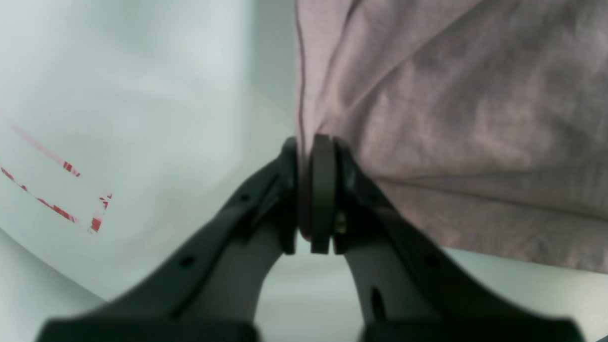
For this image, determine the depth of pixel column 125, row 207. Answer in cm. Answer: Approx. 24.2 centimetres
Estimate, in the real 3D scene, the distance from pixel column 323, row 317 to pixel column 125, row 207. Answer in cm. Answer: Approx. 20.1 centimetres
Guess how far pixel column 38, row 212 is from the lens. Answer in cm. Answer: Approx. 29.3 centimetres
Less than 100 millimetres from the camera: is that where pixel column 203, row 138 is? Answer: No
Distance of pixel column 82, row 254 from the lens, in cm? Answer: Approx. 32.0 centimetres
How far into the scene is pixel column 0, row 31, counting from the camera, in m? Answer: Approx. 0.173 metres
